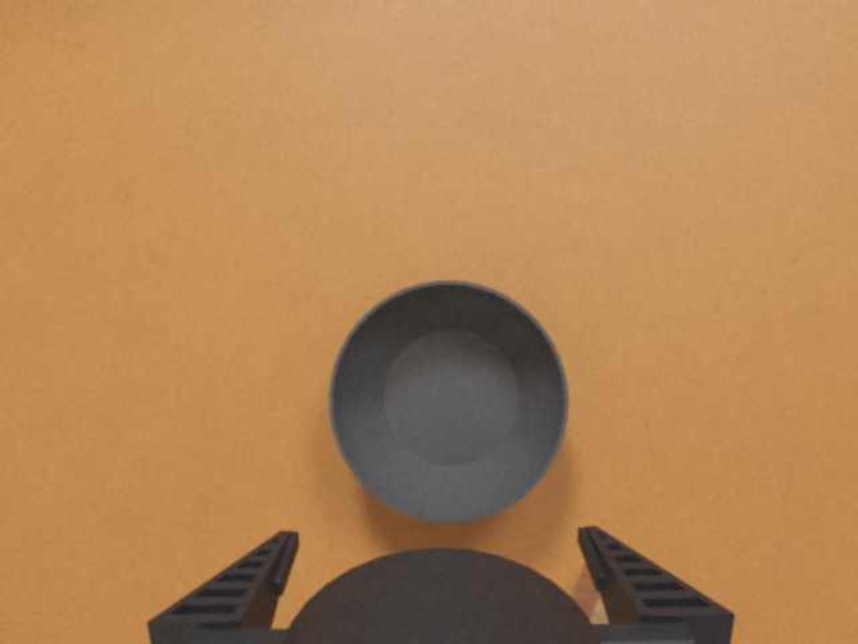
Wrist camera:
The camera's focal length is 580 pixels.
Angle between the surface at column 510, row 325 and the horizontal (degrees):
57
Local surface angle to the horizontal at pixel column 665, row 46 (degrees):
0
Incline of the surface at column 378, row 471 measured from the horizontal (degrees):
63
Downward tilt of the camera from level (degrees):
82
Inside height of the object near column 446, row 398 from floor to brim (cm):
3.0
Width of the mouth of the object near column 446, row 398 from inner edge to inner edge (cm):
9.6
